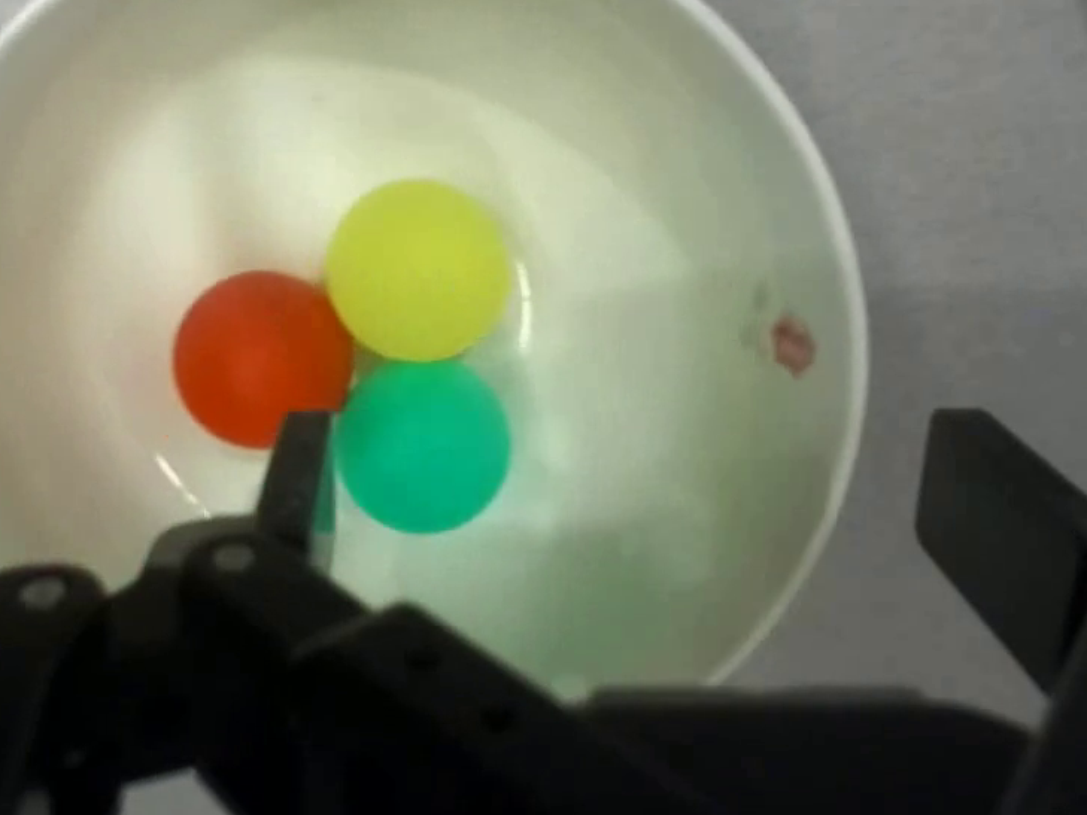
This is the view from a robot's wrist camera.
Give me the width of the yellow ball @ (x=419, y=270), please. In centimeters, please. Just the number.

4

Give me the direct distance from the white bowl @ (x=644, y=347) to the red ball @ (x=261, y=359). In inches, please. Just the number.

3

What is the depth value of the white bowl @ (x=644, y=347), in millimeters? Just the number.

251

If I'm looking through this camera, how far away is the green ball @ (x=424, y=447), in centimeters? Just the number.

24

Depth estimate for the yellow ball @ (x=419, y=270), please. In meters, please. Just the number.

0.23

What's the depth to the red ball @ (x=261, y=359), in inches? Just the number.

9

